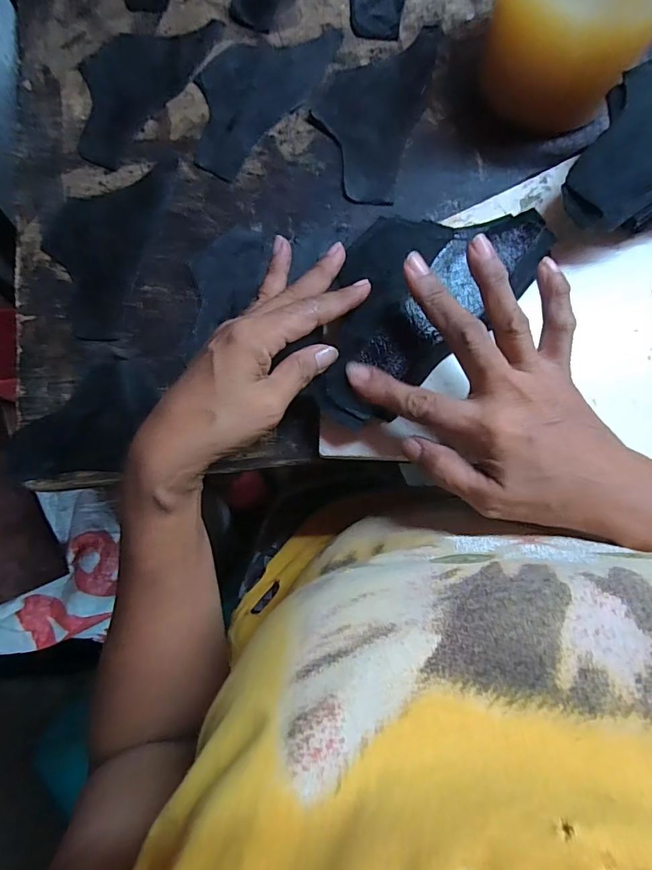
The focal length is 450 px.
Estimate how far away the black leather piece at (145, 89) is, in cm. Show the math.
Opposite edges: (213, 21), (92, 163)
Actual span ~ 15.3 cm
Apparent span = sqrt((213 - 92)**2 + (163 - 21)**2) = 187 px
Depth = focal length * actual span / apparent span = 450 * 15.3 / 187 = 36.8 cm
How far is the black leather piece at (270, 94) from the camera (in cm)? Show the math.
Opposite edges: (333, 29), (202, 169)
Actual span ~ 15.3 cm
Apparent span = sqrt((333 - 202)**2 + (169 - 29)**2) = 192 px
Depth = focal length * actual span / apparent span = 450 * 15.3 / 192 = 35.9 cm
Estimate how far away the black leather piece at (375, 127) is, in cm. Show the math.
Opposite edges: (430, 26), (369, 205)
Actual span ~ 14.7 cm
Apparent span = sqrt((430 - 369)**2 + (205 - 26)**2) = 189 px
Depth = focal length * actual span / apparent span = 450 * 14.7 / 189 = 35.0 cm
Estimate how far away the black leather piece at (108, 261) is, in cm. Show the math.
Opposite edges: (164, 159), (96, 341)
Actual span ~ 15.0 cm
Apparent span = sqrt((164 - 96)**2 + (341 - 159)**2) = 194 px
Depth = focal length * actual span / apparent span = 450 * 15.0 / 194 = 34.8 cm
